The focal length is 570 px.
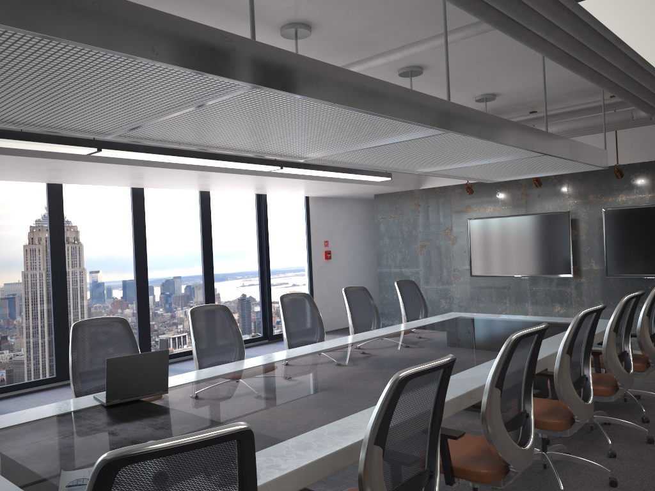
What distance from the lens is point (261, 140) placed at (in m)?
3.73

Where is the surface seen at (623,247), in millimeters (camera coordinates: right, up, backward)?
(3995, -22, -7644)

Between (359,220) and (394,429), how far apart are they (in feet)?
31.3

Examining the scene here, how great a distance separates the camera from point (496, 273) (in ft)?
29.2

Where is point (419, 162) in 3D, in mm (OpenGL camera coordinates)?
(821, 741, -5076)

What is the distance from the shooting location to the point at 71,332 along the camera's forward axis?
3.92 m

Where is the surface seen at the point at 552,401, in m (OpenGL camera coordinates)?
(1.55, -1.07, -3.89)

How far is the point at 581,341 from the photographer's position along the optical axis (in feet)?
12.2

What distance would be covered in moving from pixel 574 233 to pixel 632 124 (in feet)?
7.25

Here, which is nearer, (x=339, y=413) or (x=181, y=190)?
(x=339, y=413)

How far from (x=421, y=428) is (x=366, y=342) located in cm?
264

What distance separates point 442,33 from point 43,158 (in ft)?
12.2

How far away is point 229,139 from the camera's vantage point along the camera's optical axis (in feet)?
11.9

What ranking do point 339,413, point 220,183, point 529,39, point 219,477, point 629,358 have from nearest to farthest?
1. point 219,477
2. point 339,413
3. point 529,39
4. point 629,358
5. point 220,183

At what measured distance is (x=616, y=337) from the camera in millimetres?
4137

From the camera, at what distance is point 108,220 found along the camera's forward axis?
25.4 feet

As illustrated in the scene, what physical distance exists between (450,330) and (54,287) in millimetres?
4947

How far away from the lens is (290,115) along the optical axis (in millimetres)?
3053

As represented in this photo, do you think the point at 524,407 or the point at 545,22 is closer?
the point at 524,407

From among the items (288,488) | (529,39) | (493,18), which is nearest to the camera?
(288,488)

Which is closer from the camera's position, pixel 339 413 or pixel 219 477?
pixel 219 477

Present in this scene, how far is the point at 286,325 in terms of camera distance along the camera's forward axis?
5300 mm

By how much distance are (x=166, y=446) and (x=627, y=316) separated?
413cm
